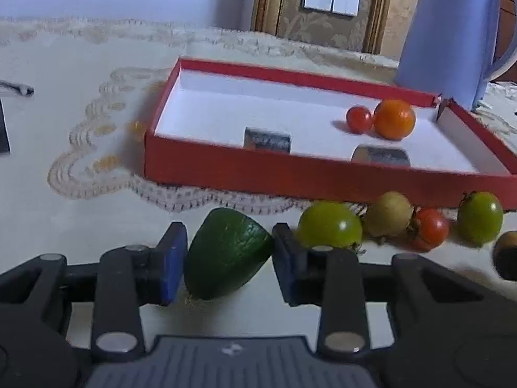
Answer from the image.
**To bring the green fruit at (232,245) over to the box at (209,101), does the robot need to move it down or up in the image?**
up

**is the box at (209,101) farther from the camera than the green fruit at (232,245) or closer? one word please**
farther

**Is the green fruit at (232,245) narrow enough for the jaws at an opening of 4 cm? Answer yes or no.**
yes

